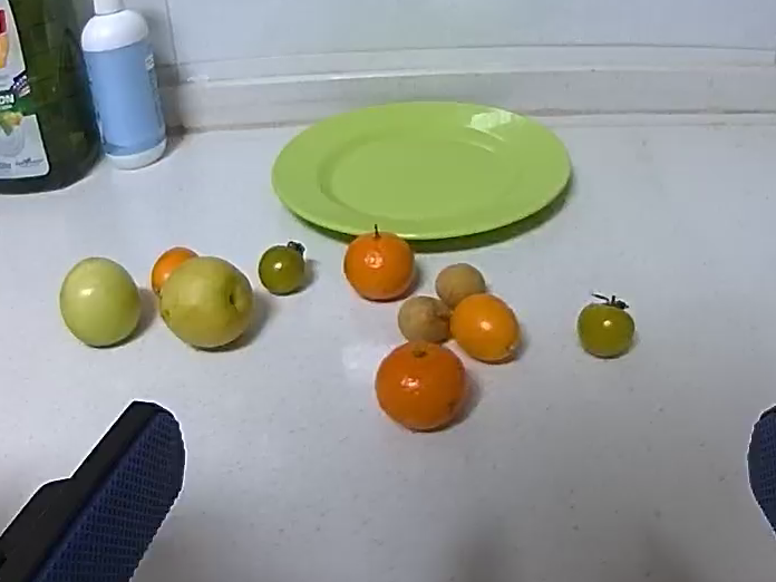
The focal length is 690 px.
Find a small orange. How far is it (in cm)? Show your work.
Location: (423, 378)
Edge pixels: (409, 429), (430, 342)
Size in pixels = sqrt((430 - 409)**2 + (429 - 342)**2) = 89 px
Real size ~ 4.1 cm
Depth = focal length * real size / size in pixels = 690 * 4.1 / 89 = 31.8 cm
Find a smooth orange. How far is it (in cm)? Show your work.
Location: (379, 262)
Edge pixels: (343, 265), (414, 265)
Size in pixels = 414 - 343 = 71 px
Real size ~ 4.0 cm
Depth = focal length * real size / size in pixels = 690 * 4.0 / 71 = 38.9 cm
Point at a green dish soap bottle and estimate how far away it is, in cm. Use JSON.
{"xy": [8, 0], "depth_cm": 43.3}
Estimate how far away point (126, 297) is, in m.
0.35
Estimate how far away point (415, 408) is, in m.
0.30
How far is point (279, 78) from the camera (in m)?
0.61
